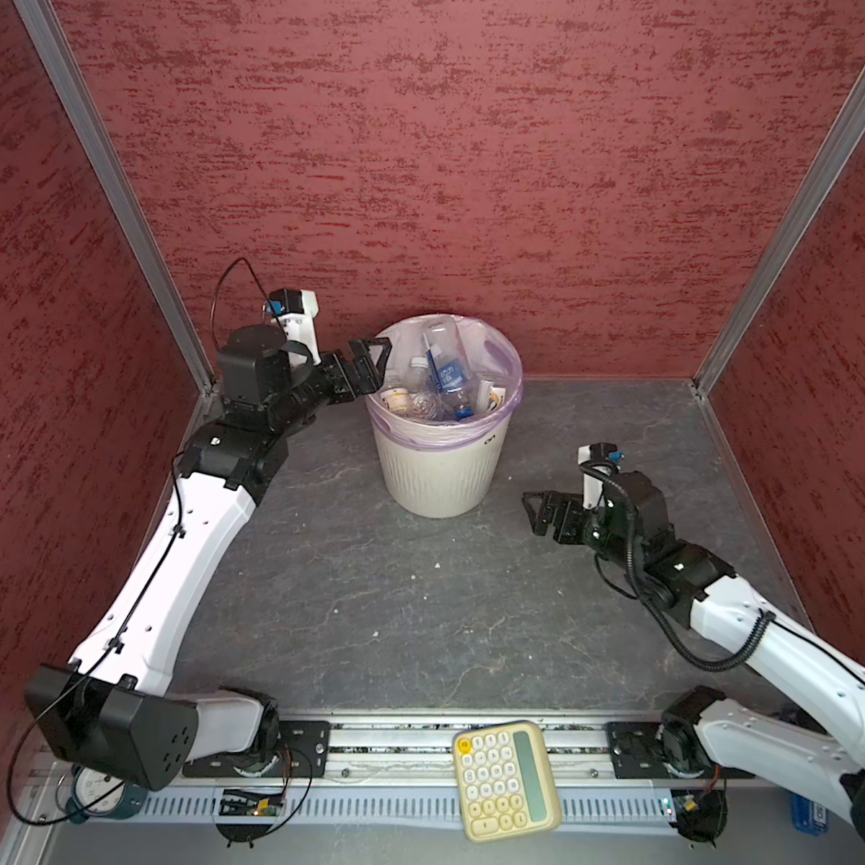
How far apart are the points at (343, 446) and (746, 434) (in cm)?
85.8
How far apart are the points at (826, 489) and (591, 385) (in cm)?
49.8
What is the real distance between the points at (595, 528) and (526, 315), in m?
0.57
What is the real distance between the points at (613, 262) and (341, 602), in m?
0.82
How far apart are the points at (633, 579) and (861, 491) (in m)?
0.50
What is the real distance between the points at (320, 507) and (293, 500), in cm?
5.8
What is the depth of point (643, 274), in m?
1.04
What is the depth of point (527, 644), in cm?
86.0
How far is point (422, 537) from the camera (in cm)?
98.7
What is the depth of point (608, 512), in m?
0.63
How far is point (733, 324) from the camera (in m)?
1.11
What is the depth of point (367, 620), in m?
0.89
